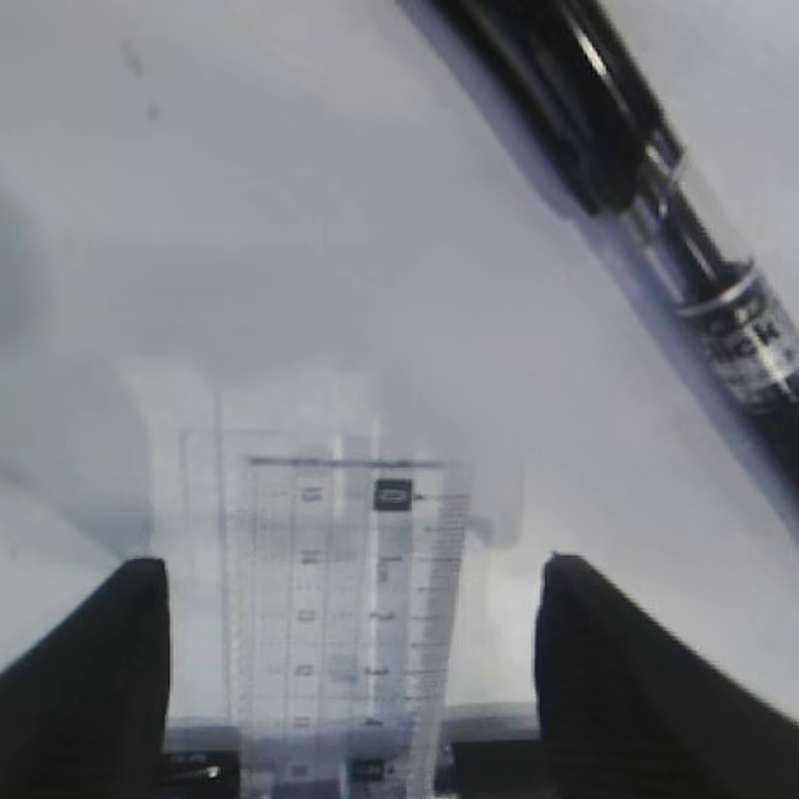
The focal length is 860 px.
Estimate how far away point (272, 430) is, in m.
0.129
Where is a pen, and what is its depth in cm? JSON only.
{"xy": [556, 53], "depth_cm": 10.5}
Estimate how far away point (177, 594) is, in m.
0.138
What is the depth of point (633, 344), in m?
0.126
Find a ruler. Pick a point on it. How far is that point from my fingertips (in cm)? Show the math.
Where the fingertips would meet: at (354, 618), depth ≈ 12.0 cm
Ruler: at (346, 538), depth ≈ 13.5 cm
Forward = object depth - fingertip depth = 13.5 - 12.0 = 1.5 cm
Right of the fingertips ≈ -0.1 cm
Down from the fingertips ≈ -0.9 cm
Total distance = √(forward² + right² + down²) = √(1.5² + (-0.1)² + (-0.9)²) = 1.8 cm
